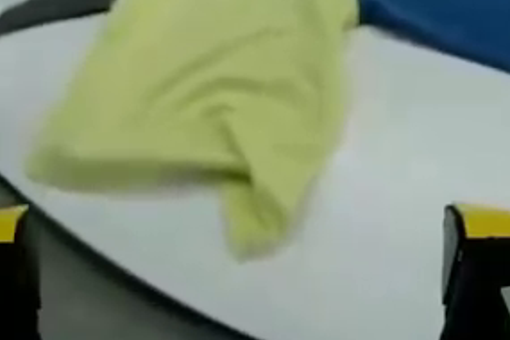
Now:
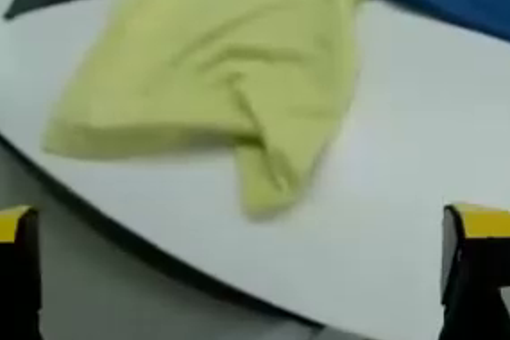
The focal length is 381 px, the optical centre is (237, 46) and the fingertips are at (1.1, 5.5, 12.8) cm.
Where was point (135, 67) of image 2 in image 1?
[120, 94]
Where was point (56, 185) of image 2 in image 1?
[42, 216]
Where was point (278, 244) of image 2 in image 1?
[266, 282]
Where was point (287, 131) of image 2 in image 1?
[274, 167]
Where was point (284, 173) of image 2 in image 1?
[271, 210]
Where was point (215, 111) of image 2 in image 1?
[201, 145]
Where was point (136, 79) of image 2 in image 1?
[122, 107]
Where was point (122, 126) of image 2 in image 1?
[107, 156]
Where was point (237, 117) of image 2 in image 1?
[223, 151]
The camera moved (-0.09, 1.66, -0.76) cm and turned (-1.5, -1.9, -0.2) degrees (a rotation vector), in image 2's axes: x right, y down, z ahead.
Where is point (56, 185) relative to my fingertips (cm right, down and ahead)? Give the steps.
Match in image 1: (42, 216)
Lens distortion: too large to triangulate
Depth ≈ 30.8 cm
Right of the camera ≈ -16.8 cm
Down from the camera ≈ 12.9 cm
Offset = (right, down, depth) - fingertips = (-16.8, 12.9, 30.8) - (1.1, 5.5, 12.8) = (-17.9, 7.4, 18.0) cm
Between the fingers? no
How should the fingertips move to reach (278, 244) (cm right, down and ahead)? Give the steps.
Match in image 1: (266, 282)
Lens distortion: too large to triangulate
Depth ≈ 20.8 cm
Right of the camera ≈ 2.5 cm
Down from the camera ≈ 12.1 cm
Offset = (right, down, depth) - fingertips = (2.5, 12.1, 20.8) - (1.1, 5.5, 12.8) = (1.4, 6.6, 8.0) cm
Between the fingers? no
